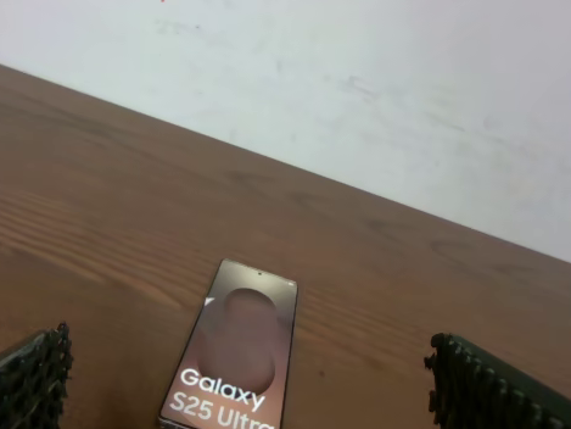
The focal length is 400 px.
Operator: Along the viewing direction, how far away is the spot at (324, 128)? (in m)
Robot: It's 0.596 m away.
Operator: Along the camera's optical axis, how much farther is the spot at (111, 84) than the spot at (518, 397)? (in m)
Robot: Around 0.502 m deeper.
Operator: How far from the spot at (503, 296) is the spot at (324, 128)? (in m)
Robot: Approximately 0.328 m.
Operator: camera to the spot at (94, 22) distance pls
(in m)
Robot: 0.529 m.
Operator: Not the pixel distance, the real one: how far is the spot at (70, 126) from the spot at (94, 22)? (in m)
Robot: My estimate is 0.161 m.
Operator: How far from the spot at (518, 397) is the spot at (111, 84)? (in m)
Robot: 0.626 m
